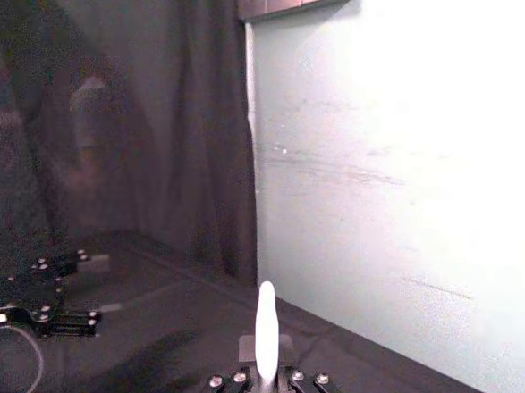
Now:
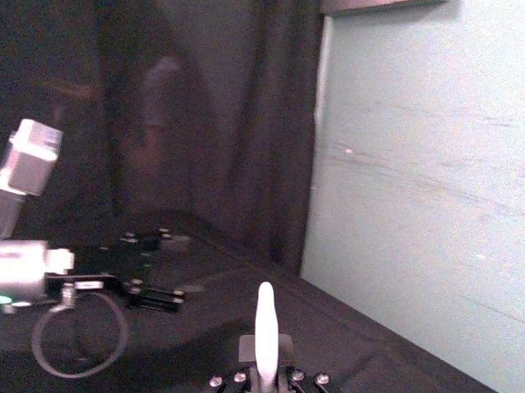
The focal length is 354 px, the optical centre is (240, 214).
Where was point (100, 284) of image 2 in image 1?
[3, 317]
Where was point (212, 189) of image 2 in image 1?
[155, 205]
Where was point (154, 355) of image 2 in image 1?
[81, 383]
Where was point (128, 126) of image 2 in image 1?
[56, 150]
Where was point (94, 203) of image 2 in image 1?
[29, 233]
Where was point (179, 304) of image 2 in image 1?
[94, 325]
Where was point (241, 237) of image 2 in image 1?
[193, 249]
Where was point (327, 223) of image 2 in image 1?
[275, 225]
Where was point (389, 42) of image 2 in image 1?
[306, 42]
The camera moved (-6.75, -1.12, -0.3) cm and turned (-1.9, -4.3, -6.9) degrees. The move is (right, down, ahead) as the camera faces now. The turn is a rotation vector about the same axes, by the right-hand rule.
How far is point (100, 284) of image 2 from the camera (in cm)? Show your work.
Match in image 1: (3, 317)
Lens distortion: small
Without the rotation = (3, 317) rotated by (1.9, 4.3, 6.9) degrees = (32, 274)
Parallax in x = 32 - 100 = -68 px
Pixels from centre = 32 - 240 = -208 px
Depth = (focal length * move right - pixels from centre * move ahead) / parallax = (354 * (-6.75) - (-208) * (-0.3)) / (-68) = (-2389.5 - 62.4) / (-68) = -2451.9 / (-68) = 36.1 cm
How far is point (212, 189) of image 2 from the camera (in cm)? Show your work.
Match in image 1: (155, 205)
Lens distortion: small
Without the rotation = (155, 205) rotated by (1.9, 4.3, 6.9) degrees = (185, 185)
Parallax in x = 185 - 212 = -27 px
Pixels from centre = 185 - 240 = -55 px
Depth = (focal length * move right - pixels from centre * move ahead) / parallax = (354 * (-6.75) - (-55) * (-0.3)) / (-27) = (-2389.5 - 16.5) / (-27) = -2406 / (-27) = 89.1 cm
